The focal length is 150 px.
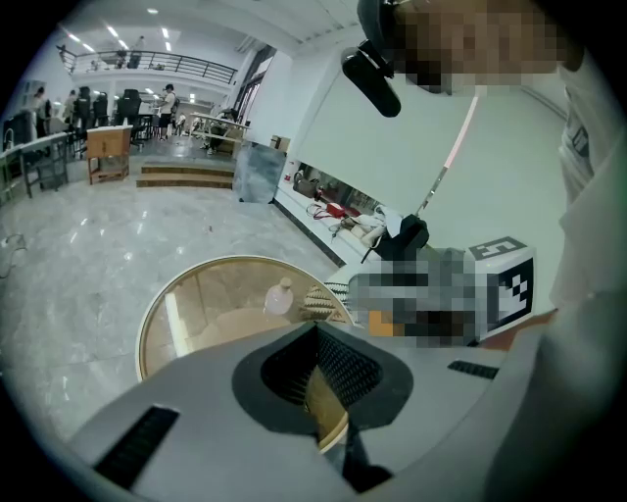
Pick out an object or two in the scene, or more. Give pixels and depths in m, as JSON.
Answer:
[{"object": "small container", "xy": [280, 294], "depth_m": 0.379}]

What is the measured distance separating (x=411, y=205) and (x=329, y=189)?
1.226m

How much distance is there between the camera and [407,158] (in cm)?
111.4

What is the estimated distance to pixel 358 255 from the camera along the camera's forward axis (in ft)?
4.412

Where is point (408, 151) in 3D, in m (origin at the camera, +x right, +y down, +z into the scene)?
(0.874, -0.921, 1.090)

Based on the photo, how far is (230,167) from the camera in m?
2.271

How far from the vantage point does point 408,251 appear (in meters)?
0.968

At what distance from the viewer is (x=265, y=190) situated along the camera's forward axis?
1.987 meters

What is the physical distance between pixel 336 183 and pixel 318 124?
86.7 cm

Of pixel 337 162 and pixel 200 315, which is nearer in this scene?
pixel 200 315

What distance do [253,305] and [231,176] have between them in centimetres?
248.7

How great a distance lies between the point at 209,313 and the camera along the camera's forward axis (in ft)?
1.484

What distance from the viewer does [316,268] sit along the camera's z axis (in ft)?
4.516

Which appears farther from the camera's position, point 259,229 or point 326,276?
point 259,229

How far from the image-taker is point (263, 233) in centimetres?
146.5

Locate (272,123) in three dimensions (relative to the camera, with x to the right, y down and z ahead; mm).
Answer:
(-696, -2139, 1985)

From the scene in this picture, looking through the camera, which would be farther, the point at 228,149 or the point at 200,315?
the point at 228,149

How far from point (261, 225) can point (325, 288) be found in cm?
128.2
